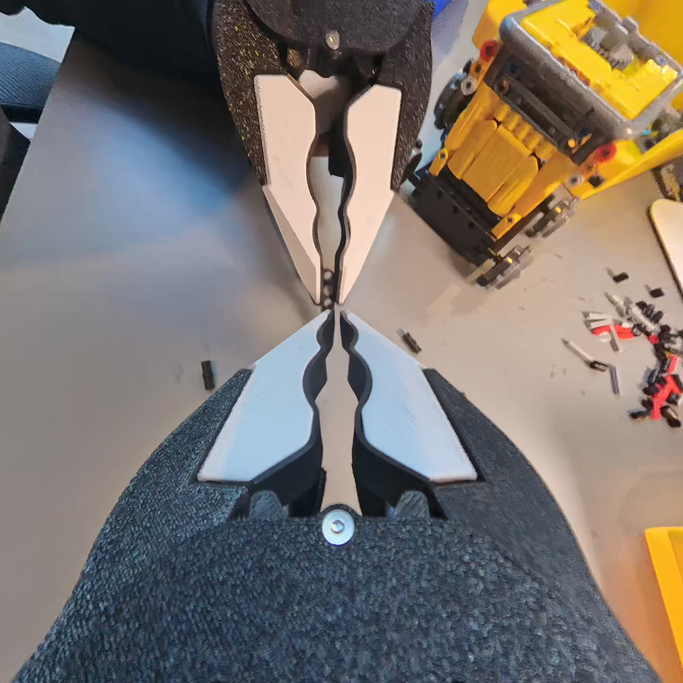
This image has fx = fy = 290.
Measured from the camera, the closer of the spot at <444, 240> and the spot at <417, 407> is the spot at <417, 407>.
Between the spot at <17, 219> and the spot at <444, 240>, the distance is 28.3 cm.
The camera sees the spot at <233, 170> at a depth of 21.2 cm.
The depth of the spot at <177, 365> is 16.2 cm.
The camera depth at the spot at <596, 546> is 17.8 cm.
Between the spot at <14, 9> and the spot at <17, 219>, the one more in the foreground is the spot at <17, 219>.
The 3D distance between the spot at <233, 170> and the spot at <177, 365> comes to 14.9 cm.
